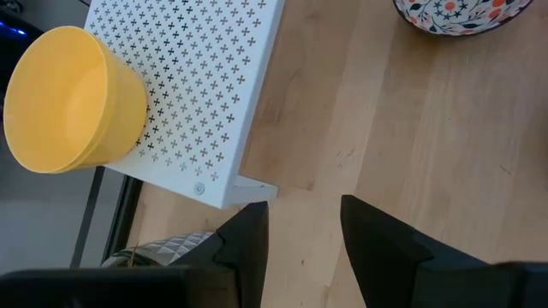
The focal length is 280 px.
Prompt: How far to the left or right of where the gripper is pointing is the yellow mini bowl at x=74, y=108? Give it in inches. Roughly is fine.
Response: 8 left

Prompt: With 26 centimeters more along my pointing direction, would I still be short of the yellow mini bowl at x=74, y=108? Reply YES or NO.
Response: NO

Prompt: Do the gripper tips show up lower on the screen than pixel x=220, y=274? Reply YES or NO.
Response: NO

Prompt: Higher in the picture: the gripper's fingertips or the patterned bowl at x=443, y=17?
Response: the patterned bowl at x=443, y=17

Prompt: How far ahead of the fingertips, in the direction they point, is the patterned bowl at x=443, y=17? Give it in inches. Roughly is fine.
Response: 9

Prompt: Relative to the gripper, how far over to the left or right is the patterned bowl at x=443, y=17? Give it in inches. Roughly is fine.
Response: 7 right

